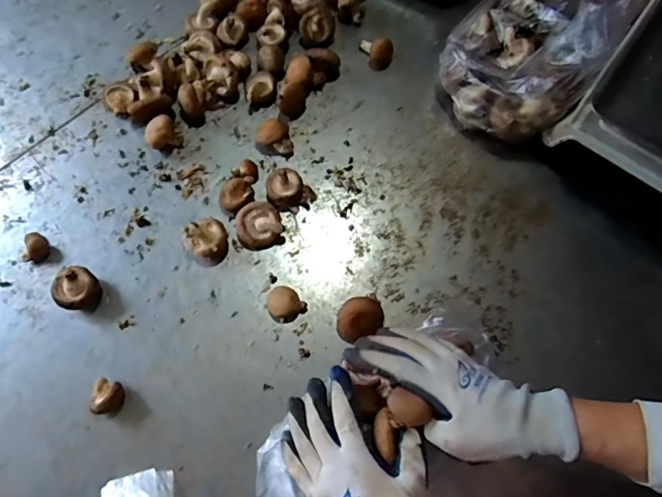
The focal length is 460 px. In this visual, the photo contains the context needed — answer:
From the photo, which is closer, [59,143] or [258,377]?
[258,377]

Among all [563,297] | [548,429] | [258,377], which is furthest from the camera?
[563,297]

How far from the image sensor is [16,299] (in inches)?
20.64

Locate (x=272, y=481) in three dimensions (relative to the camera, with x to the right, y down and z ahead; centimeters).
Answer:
(-5.6, 22.4, 44.2)

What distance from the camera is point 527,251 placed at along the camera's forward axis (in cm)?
56.5

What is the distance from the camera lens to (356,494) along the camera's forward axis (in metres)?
0.381

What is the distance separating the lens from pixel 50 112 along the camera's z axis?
0.611 meters

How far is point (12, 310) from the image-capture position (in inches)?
20.48

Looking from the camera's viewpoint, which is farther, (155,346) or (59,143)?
(59,143)

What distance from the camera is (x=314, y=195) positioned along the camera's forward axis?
575 millimetres

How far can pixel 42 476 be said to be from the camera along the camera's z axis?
468 millimetres

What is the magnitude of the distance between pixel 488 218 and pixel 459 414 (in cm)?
28.8

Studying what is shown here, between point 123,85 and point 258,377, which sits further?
point 123,85

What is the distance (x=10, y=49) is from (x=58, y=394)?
0.491 meters

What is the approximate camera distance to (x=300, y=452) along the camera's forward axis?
427 millimetres

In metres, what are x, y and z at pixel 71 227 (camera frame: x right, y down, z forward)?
(-0.316, -0.025, 0.558)

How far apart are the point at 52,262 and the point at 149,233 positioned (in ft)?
0.375

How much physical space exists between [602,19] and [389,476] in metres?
0.506

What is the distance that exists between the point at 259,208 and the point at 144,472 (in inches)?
11.97

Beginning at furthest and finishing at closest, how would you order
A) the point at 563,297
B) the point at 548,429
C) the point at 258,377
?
1. the point at 563,297
2. the point at 258,377
3. the point at 548,429

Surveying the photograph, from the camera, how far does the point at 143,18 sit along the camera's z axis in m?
0.668

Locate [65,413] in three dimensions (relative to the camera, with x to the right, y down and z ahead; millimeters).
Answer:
(-282, 175, 488)

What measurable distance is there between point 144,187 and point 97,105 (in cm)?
14.6
